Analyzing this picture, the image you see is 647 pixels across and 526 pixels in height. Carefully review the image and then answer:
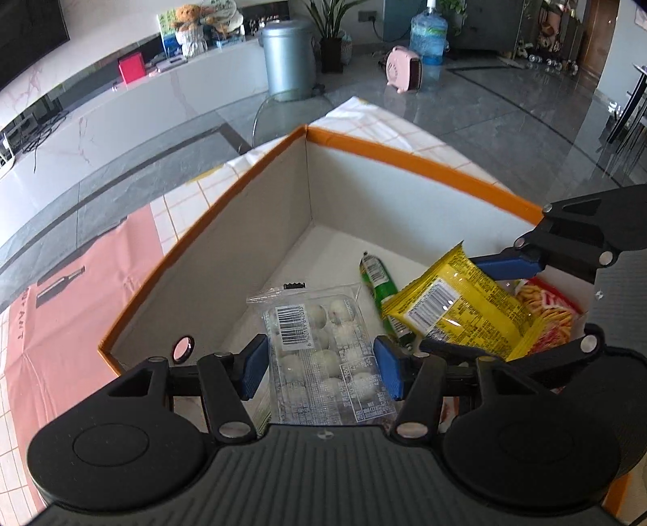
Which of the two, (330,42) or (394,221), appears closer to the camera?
(394,221)

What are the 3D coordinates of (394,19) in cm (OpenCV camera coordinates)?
(52.9, -190.7, 163.3)

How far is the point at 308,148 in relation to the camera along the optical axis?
23.6 cm

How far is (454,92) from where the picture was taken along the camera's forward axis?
1419mm

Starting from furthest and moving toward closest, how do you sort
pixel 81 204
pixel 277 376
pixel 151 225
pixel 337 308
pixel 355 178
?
pixel 81 204
pixel 151 225
pixel 355 178
pixel 337 308
pixel 277 376

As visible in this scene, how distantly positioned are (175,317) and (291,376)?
89 mm

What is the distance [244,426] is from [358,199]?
228 millimetres

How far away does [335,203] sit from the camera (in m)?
0.277

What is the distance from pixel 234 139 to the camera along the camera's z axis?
3.752 ft

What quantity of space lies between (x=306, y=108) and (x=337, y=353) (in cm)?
139.0

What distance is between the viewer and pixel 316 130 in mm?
217

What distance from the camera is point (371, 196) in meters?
0.252

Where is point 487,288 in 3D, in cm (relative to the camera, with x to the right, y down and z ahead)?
(9.5, 1.0, 15.7)

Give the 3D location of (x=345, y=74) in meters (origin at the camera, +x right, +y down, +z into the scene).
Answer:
(0.131, -1.186, 1.529)

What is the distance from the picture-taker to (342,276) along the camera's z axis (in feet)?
0.892

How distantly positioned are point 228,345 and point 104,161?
148.0 cm

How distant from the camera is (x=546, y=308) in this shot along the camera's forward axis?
17.4cm

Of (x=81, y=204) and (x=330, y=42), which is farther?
(x=330, y=42)

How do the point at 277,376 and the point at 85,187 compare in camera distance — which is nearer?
the point at 277,376

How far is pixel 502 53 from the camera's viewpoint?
6.914ft

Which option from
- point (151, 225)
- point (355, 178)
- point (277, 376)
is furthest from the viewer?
point (151, 225)

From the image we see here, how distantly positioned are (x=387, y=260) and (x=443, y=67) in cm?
217.6

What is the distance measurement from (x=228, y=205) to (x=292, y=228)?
0.100m
